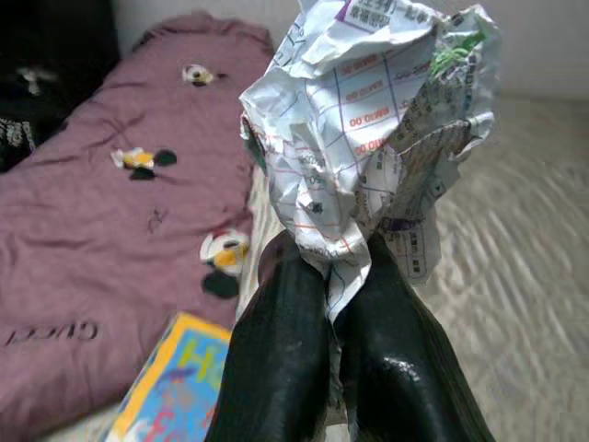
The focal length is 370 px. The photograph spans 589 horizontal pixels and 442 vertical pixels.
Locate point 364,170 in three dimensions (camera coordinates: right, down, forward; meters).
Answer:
(0.013, -0.008, 0.065)

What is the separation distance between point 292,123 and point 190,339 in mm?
444

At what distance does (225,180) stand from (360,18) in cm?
68.4

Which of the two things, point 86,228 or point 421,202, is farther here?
point 86,228

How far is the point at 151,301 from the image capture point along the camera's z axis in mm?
499

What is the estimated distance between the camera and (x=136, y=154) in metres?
0.783

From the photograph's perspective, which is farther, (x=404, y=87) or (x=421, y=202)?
(x=421, y=202)

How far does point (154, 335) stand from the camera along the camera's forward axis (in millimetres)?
459

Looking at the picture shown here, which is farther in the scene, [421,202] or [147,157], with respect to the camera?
[147,157]

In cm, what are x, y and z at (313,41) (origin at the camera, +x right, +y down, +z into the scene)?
(0.4, -3.4, 7.2)

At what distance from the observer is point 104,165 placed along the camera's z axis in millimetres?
749

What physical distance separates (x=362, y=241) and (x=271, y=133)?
1.10 inches

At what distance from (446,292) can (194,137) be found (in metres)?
0.619

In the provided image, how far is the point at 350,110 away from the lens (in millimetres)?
67

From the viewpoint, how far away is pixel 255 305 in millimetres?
63

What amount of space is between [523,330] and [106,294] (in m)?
0.596

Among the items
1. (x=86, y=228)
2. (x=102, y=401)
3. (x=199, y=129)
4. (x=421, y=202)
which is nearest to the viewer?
(x=421, y=202)

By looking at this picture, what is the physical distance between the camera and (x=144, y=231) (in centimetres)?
60.5

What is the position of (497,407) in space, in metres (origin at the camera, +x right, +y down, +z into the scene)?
(0.252, 0.232, 0.456)

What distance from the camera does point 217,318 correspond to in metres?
0.502

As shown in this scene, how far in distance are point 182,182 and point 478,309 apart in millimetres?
563

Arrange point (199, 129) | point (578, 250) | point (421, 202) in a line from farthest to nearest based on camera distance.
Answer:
point (199, 129), point (578, 250), point (421, 202)

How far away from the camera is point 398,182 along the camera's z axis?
0.073 metres
